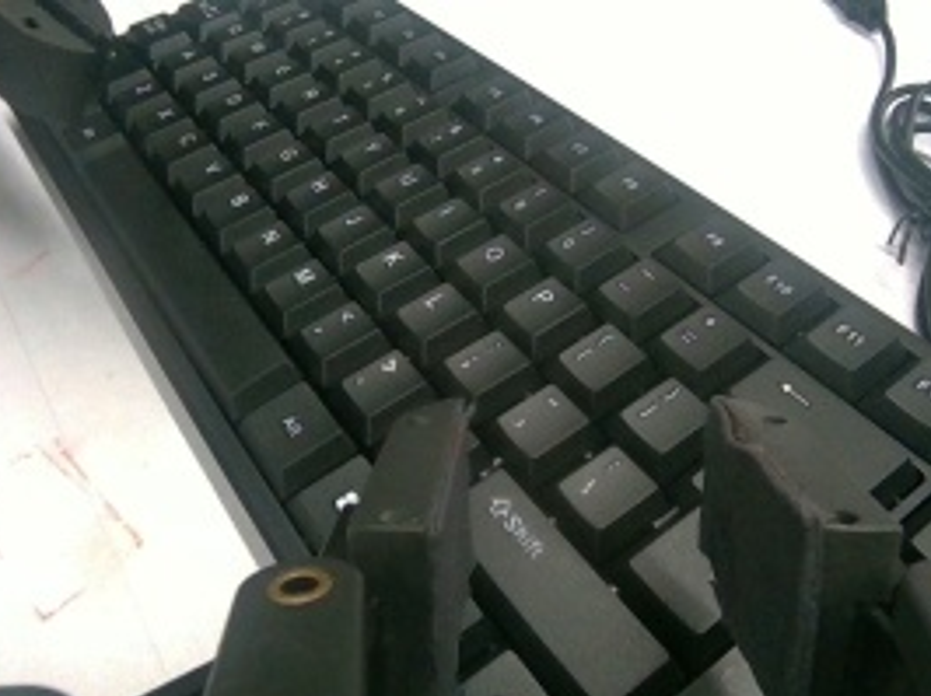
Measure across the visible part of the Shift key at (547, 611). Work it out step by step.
True size ~ 1.7 cm
Endpoints: (515, 641), (593, 571)
Size in pixels = sqrt((593 - 515)**2 + (641 - 571)**2) = 105 px
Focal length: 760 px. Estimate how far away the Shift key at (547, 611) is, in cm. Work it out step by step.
Depth = focal length * true size / size in pixels = 760 * 1.7 / 105 = 12.3 cm
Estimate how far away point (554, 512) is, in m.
0.140
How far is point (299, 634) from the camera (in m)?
0.063
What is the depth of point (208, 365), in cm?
16.5
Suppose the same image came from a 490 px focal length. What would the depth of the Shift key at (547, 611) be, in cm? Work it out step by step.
Depth = focal length * true size / size in pixels = 490 * 1.7 / 105 = 7.9 cm
